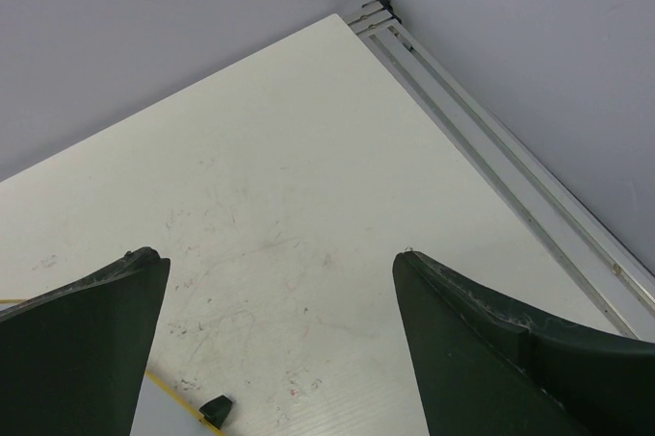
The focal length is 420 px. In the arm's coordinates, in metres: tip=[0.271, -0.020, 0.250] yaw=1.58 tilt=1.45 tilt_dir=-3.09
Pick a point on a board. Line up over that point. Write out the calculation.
Board: at (277, 257)
Where the gripper would land: (371, 381)
Error right in the image ≈ -0.085 m
Error up in the image ≈ 0.129 m
Image right, in the arm's axes = (cos(yaw), sin(yaw)) = (cos(1.58), sin(1.58)) = (-0.009, 1.000)
Image up, in the arm's axes = (-sin(yaw), cos(yaw)) = (-1.000, -0.009)
Move = error right × image right + error up × image up = -0.085 × (-0.009, 1.000) + 0.129 × (-1.000, -0.009) = (-0.128, -0.086) m
Goal = tip + move = (0.271, -0.020) + (-0.128, -0.086) = (0.143, -0.106) m
Length of the move = √((-0.128)² + (-0.086)²) = 0.154 m
Lined up before moving (within 0.02 m)? 0.154 ≥ 0.02, so no
